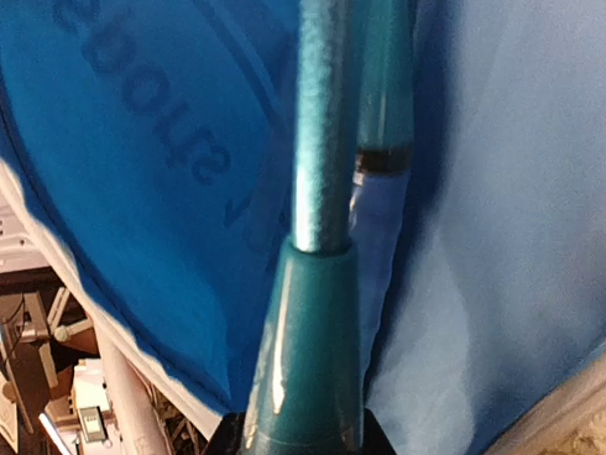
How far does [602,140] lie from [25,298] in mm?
929

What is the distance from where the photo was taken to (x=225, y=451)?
6.6 centimetres

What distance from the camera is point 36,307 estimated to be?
750 millimetres

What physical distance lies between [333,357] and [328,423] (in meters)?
0.011

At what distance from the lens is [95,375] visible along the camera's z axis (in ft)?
9.796

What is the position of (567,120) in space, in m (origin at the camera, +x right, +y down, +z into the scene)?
(0.064, -0.025, 0.086)

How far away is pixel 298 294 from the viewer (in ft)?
0.190

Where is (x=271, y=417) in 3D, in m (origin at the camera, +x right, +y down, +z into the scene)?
(-0.005, 0.029, 0.060)

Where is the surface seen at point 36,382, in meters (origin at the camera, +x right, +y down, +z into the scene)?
(-0.631, 0.375, 0.827)

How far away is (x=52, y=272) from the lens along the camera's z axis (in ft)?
2.055

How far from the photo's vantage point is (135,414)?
0.580 m

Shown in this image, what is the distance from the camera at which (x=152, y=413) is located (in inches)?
23.61

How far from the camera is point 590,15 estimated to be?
74 mm

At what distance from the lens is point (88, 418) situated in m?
2.893
